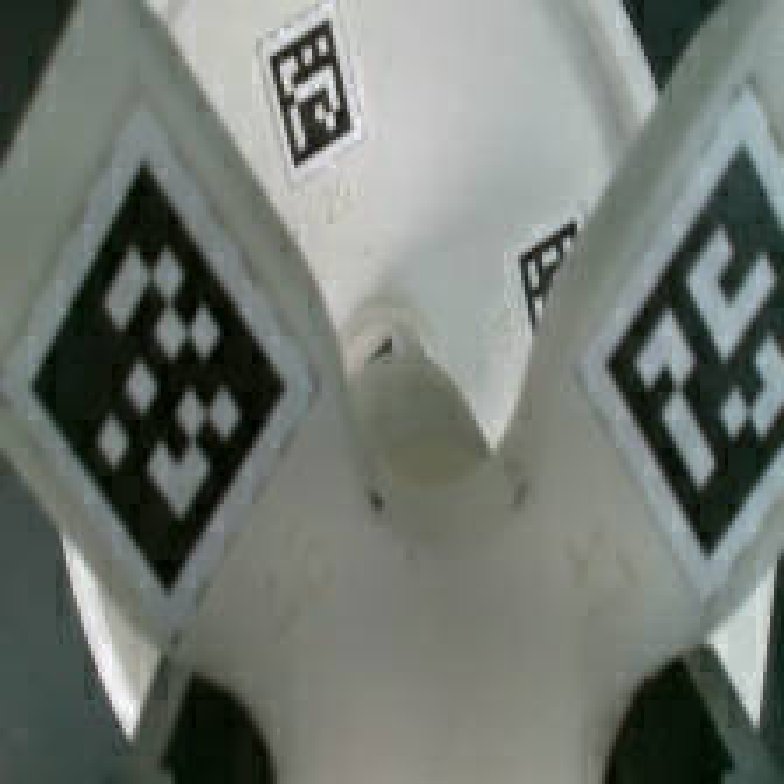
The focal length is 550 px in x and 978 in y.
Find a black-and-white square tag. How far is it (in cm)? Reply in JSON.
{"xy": [306, 68], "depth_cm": 18.3}
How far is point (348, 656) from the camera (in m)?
0.07
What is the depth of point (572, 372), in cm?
6.2
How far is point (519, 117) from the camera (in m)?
0.20
